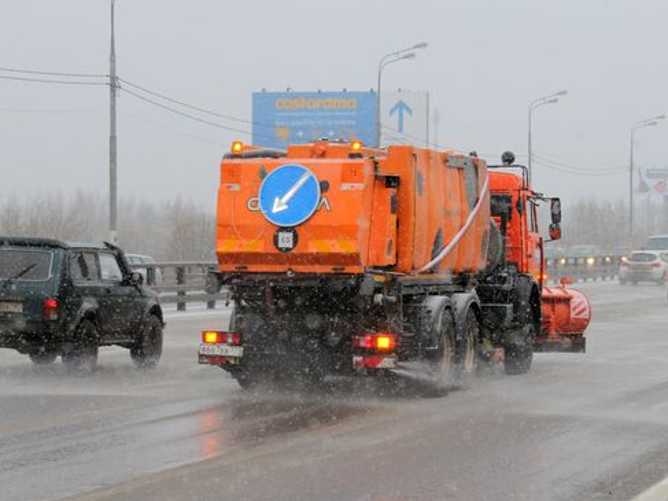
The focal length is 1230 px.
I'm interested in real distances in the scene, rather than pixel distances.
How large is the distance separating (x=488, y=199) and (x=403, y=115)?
63.3 m

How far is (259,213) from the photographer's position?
42.0 ft

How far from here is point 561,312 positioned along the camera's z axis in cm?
1728

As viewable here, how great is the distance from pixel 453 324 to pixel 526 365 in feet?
8.15

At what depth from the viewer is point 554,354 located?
1942cm

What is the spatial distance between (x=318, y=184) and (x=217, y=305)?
22.6 m

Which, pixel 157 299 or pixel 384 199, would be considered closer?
pixel 384 199

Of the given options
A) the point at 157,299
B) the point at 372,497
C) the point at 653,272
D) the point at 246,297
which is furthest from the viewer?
the point at 653,272

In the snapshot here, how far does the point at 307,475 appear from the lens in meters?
8.38

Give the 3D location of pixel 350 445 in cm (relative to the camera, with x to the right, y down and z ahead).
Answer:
(13, 155, 980)

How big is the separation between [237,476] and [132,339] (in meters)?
8.21

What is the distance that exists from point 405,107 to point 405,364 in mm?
64856

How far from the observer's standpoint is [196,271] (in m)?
48.8

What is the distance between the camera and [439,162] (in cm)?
1369

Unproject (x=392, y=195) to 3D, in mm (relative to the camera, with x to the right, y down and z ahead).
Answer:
(610, -567, 12722)

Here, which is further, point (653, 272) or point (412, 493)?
point (653, 272)

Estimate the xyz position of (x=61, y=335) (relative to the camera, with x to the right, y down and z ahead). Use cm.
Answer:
(-324, 101, 1473)

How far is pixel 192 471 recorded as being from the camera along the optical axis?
27.9 feet

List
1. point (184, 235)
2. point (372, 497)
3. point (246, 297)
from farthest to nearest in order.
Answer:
point (184, 235)
point (246, 297)
point (372, 497)

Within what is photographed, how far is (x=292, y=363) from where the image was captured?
43.2 feet

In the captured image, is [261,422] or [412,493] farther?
[261,422]

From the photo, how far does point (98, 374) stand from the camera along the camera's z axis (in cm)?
1560

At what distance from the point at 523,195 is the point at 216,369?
467 centimetres
